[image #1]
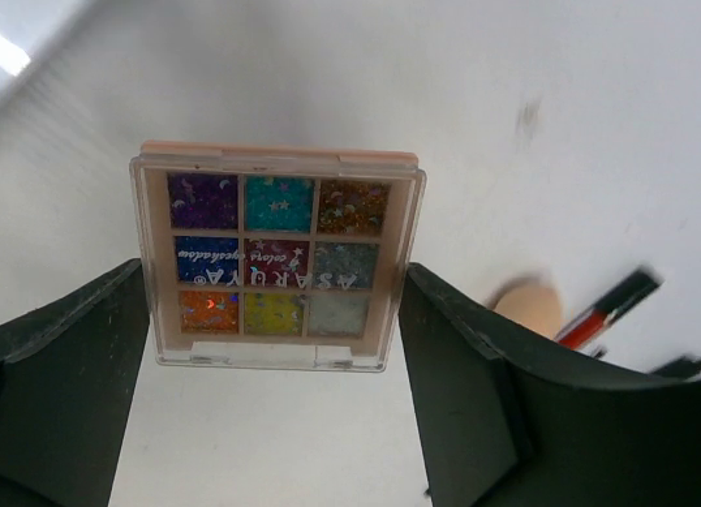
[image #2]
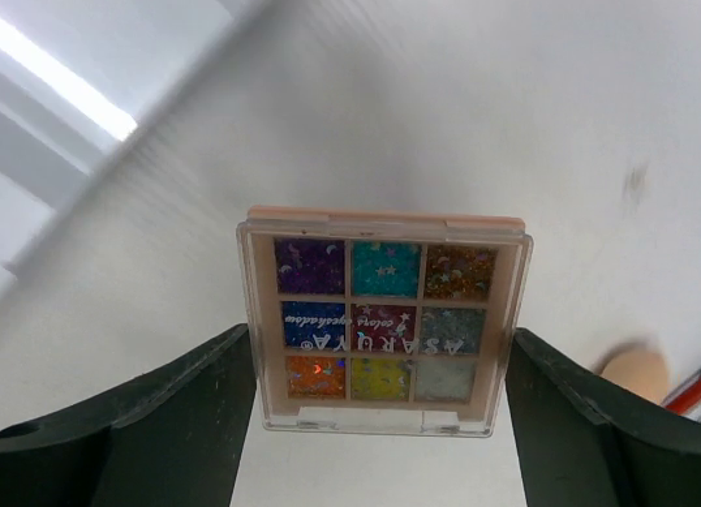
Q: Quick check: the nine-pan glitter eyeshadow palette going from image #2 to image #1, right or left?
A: left
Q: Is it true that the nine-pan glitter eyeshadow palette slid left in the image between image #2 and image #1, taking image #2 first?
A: yes
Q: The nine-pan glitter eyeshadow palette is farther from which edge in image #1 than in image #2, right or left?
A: right
